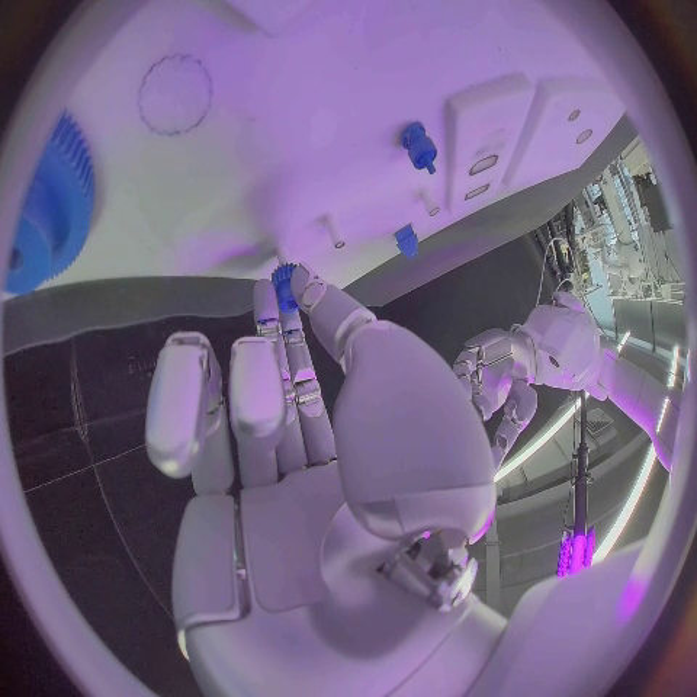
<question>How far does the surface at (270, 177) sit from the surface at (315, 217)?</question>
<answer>47 mm.</answer>
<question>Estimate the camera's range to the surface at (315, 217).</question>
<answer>119 mm.</answer>
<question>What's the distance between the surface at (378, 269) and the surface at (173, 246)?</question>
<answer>257 mm.</answer>
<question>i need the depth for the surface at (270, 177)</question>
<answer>75 mm.</answer>
